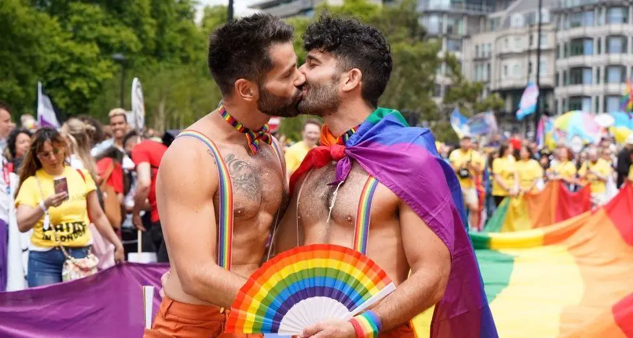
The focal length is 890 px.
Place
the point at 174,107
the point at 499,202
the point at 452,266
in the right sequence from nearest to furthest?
the point at 452,266 → the point at 499,202 → the point at 174,107

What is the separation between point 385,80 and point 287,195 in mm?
685

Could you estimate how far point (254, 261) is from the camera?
12.7 feet

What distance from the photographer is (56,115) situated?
52.3ft

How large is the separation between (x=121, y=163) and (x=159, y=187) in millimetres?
6503

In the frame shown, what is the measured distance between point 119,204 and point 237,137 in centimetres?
552

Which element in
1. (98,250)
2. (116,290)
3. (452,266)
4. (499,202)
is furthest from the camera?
(499,202)

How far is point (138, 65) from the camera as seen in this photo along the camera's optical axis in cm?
3912

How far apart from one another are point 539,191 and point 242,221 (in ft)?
45.0

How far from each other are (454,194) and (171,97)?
120 ft

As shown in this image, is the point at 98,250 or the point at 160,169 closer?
the point at 160,169

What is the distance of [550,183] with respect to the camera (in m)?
14.7

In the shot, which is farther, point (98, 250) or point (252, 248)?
point (98, 250)

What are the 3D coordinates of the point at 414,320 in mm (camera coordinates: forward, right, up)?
(6371, 703, -1080)

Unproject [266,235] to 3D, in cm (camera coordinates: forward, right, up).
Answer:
(395, -22, -30)

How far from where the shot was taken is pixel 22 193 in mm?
7102

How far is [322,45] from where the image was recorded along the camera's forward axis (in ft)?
12.8

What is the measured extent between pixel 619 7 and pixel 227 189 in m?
82.4

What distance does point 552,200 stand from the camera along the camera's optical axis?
14.6m

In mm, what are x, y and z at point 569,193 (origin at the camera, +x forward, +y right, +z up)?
(14930, 4243, -413)

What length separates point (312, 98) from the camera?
387 centimetres

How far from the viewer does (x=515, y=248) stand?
33.8 feet

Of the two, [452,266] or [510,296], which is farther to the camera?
[510,296]
